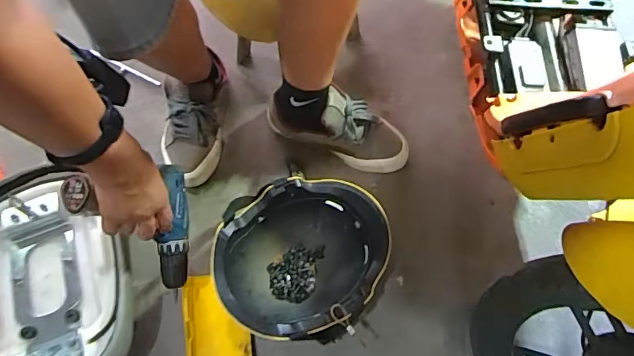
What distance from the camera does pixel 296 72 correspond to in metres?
0.695

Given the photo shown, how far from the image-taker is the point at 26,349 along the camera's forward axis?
2.204ft

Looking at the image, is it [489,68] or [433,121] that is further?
[433,121]

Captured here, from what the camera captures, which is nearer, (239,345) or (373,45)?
(239,345)

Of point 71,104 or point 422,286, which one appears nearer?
point 71,104

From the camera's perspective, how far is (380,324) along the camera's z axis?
75.9cm

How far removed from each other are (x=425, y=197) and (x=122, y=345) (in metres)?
0.542

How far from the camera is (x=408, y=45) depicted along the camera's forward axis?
0.953m

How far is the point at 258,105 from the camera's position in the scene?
0.929 meters

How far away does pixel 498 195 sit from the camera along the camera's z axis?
816mm

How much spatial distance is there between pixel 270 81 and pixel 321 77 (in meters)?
0.263

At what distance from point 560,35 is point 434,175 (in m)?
0.299

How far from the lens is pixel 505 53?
650 mm

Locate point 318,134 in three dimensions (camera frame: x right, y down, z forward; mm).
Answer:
(3, -73, 767)

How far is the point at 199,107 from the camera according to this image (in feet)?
2.602

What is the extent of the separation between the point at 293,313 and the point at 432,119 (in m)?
0.441

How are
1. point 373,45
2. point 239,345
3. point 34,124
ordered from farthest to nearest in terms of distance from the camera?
point 373,45 → point 239,345 → point 34,124

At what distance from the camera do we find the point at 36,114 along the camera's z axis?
1.150 feet

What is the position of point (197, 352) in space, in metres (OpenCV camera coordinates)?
(-0.188, 0.273, 0.722)

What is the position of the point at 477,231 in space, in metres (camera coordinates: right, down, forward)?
(0.278, 0.093, 0.793)

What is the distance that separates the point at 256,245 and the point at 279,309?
0.366ft

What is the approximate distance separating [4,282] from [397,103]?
0.741 metres

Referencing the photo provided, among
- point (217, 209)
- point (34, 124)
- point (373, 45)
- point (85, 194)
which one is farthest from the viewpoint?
point (373, 45)
